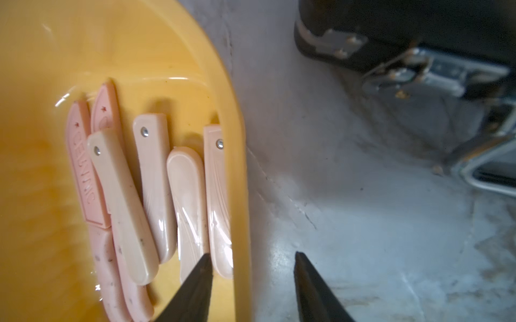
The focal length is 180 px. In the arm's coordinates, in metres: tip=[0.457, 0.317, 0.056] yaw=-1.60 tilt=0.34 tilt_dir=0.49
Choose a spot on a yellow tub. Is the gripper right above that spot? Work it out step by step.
Yellow tub: pixel (70, 44)
Spot straight below the gripper: (255, 263)
Gap right in the image ≈ -0.114 m
Gap up in the image ≈ 0.110 m
Image right, in the arm's axes = (cos(yaw), sin(yaw)) = (cos(-1.60), sin(-1.60)) = (-0.029, -1.000)
Image up, in the arm's axes = (-sin(yaw), cos(yaw)) = (1.000, -0.029)
Move = gap right · image right + gap up · image up = -0.114 · (-0.029, -1.000) + 0.110 · (1.000, -0.029) = (0.113, 0.111) m
New position = tip + move = (0.457, 0.317) + (0.113, 0.111) = (0.570, 0.428) m
Distance to move = √(0.113² + 0.111²) = 0.158 m
Lined up (within 0.02 m)? 0.158 ≥ 0.02, so no
